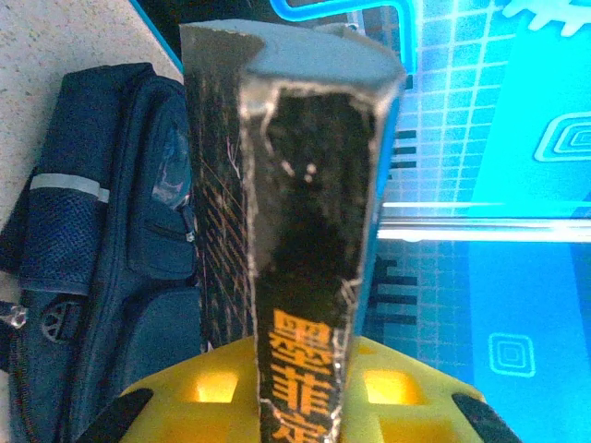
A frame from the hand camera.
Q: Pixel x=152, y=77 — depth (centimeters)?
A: 32.3
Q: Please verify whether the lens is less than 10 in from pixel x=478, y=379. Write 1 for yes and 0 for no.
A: 0
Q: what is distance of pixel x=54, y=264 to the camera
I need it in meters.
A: 0.248
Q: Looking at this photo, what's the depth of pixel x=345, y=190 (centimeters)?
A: 4.0
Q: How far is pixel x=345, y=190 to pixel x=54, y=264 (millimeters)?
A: 273
